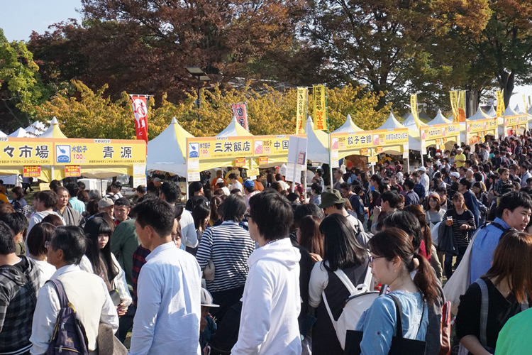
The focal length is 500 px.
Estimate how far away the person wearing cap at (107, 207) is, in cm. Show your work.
Opposite edges: (110, 198), (111, 216)
True size ≈ 23.4 cm
Apparent size = √((111 - 110)² + (216 - 198)²) = 18 px
Depth = focal length · true size / apparent size = 500 · 23.4 / 18 = 650.0 cm
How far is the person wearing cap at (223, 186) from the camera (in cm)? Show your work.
Opposite edges: (217, 178), (227, 195)
True size ≈ 39.2 cm
Apparent size = √((227 - 217)² + (195 - 178)²) = 20 px
Depth = focal length · true size / apparent size = 500 · 39.2 / 20 = 980.0 cm
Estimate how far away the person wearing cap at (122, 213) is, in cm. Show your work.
Opposite edges: (121, 197), (121, 222)
True size ≈ 29.3 cm
Apparent size = 222 - 197 = 25 px
Depth = focal length · true size / apparent size = 500 · 29.3 / 25 = 586.0 cm
